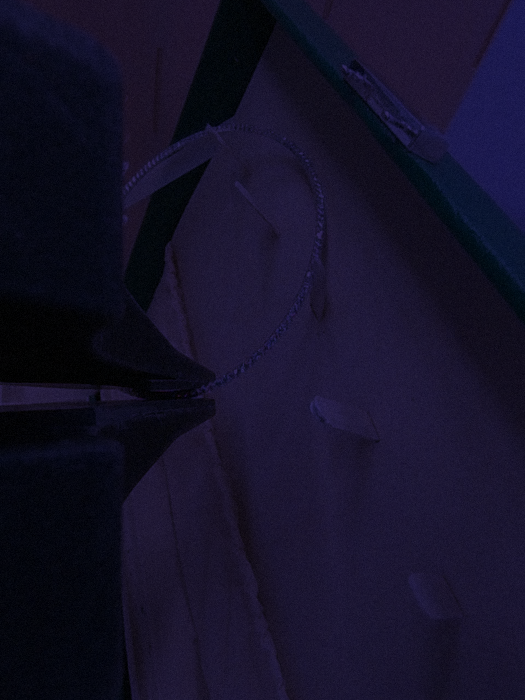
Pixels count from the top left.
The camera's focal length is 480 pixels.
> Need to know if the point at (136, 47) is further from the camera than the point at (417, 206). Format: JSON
{"answer": true}
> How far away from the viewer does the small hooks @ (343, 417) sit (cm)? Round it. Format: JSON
{"answer_cm": 11}
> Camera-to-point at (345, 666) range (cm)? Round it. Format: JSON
{"answer_cm": 11}
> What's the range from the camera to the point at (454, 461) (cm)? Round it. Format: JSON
{"answer_cm": 9}
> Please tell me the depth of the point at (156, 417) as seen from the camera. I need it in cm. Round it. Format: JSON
{"answer_cm": 9}
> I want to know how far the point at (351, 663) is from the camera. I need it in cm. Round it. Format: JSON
{"answer_cm": 11}
